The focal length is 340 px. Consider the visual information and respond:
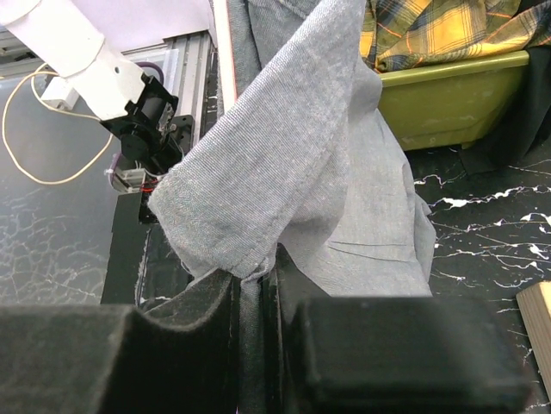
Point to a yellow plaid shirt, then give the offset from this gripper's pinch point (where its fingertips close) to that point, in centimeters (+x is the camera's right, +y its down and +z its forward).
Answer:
[448,30], offset (22.3, -24.1, 26.9)

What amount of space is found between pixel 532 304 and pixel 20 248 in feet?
2.192

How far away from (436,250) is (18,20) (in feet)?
1.614

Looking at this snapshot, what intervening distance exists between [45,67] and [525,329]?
88.7 cm

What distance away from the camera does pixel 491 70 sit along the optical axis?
31.9cm

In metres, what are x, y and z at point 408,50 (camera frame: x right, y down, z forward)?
(0.174, -0.209, 0.441)

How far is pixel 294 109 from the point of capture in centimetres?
9.7

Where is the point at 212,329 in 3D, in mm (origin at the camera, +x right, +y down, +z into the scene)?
(-12, 22, 62)

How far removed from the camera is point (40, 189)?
0.560 meters

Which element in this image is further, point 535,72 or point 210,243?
point 535,72

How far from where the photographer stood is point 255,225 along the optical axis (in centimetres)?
9.7

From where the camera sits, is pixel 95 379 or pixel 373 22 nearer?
pixel 95 379

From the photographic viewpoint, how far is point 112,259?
473 mm

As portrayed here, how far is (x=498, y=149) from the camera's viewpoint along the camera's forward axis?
425mm

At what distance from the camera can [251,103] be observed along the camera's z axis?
0.294 feet

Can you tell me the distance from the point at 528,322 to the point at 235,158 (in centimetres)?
39.2

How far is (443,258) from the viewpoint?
1.315 ft

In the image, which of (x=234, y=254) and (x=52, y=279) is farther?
(x=52, y=279)
